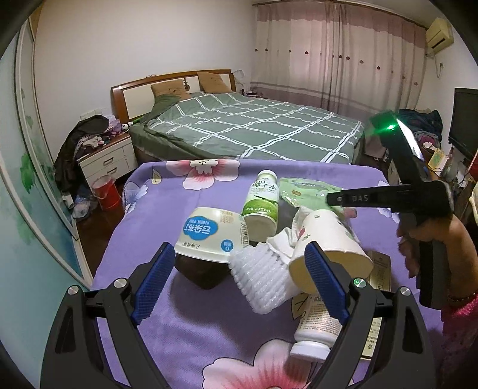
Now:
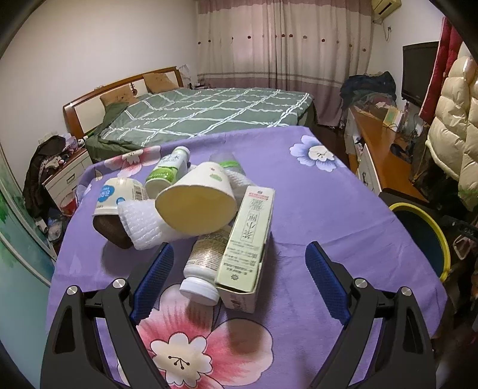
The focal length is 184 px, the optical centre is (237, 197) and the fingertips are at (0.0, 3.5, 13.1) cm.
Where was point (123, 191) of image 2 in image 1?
[230, 231]
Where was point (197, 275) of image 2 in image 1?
[320, 340]
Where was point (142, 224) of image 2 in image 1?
[268, 285]
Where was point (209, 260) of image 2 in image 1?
[328, 324]
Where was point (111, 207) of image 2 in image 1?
[214, 252]
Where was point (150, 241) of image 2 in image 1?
[277, 303]
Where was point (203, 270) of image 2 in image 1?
[325, 335]
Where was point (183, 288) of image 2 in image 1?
[299, 352]
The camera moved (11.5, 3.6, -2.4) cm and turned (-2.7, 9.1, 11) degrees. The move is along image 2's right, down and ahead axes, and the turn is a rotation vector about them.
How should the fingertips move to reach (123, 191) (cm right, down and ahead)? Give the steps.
Same point in image 1: (230, 231)
Lens distortion: too large to triangulate
Depth by eye ~ 19.9 cm
Right of the camera ~ -14.2 cm
Down from the camera ~ -0.7 cm
From the fingertips = (right, down, depth) - fingertips = (-14.2, -0.7, 19.9) - (0.0, 3.5, 13.1) = (-14.2, -4.2, 6.8) cm
Between the fingers? no
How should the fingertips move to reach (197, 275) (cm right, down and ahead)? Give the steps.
Same point in image 1: (320, 340)
Lens distortion: too large to triangulate
Depth by eye ~ 15.8 cm
Right of the camera ~ -3.7 cm
Down from the camera ~ 7.3 cm
From the fingertips = (right, down, depth) - fingertips = (-3.7, 7.3, 15.8) - (0.0, 3.5, 13.1) = (-3.7, 3.8, 2.7) cm
Between the fingers? no
